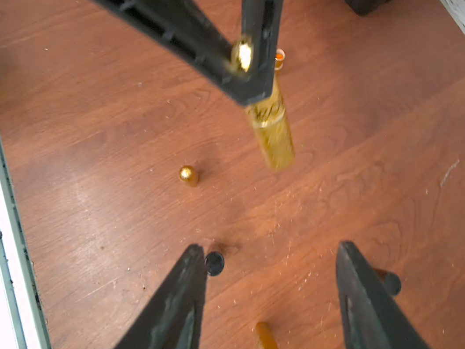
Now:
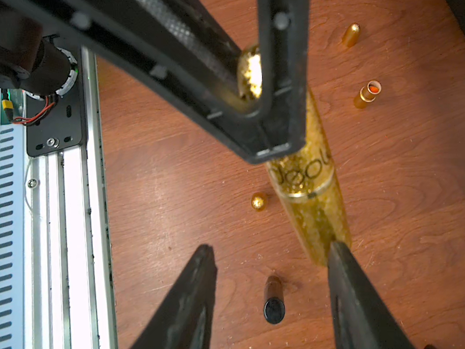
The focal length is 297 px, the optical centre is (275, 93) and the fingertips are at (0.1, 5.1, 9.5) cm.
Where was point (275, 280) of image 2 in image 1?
[216, 247]
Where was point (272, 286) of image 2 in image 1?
[215, 253]
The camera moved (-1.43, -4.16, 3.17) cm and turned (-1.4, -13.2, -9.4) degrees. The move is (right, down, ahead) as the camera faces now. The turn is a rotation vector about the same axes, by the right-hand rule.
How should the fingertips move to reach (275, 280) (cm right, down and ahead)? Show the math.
Match in image 1: (216, 247)
Lens distortion: small
Corrected for the turn = (216, 247) rotated by (1.4, 13.2, 9.4) degrees = (262, 228)
Shift in y = 228 - 280 = -52 px
Pixels from centre = 228 - 93 = 135 px
Depth = (focal length · move down - pixels from centre · move ahead) / shift = (297 · (-4.16) - 135 · 3.17) / (-52) = (-1235.52 - 427.95) / (-52) = -1663.47 / (-52) = 32.0 cm
Right of the camera ≈ 0.0 cm
Down from the camera ≈ 18.8 cm
From the fingertips = (right, down, depth) - fingertips = (0.0, 18.8, 32.0) - (0.1, 5.1, 9.5) = (-0.1, 13.7, 22.5) cm
Is that point where the fingertips would close? no
